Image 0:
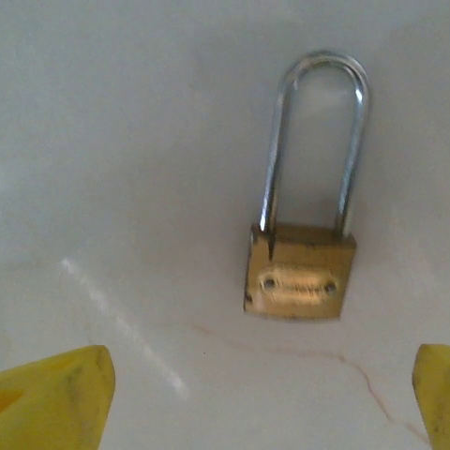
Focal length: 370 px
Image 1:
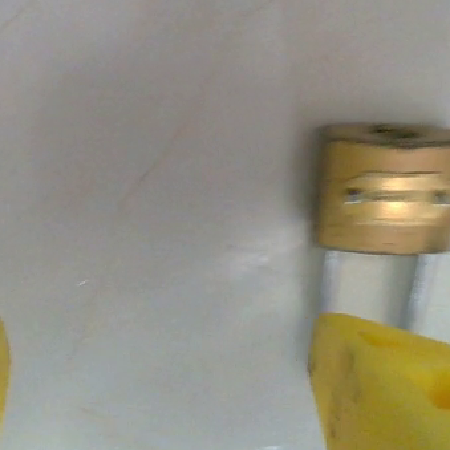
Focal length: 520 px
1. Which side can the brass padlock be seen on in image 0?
right
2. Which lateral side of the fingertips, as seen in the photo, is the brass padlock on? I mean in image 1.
right
